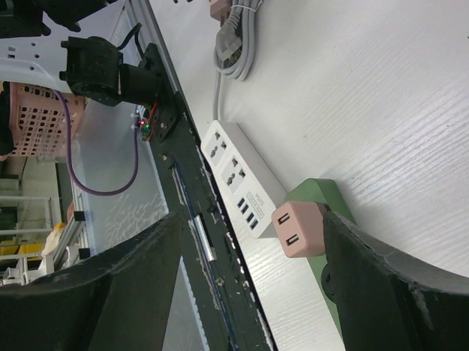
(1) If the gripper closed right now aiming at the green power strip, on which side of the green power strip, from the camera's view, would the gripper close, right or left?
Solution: Left
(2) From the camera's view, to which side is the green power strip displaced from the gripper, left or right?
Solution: Right
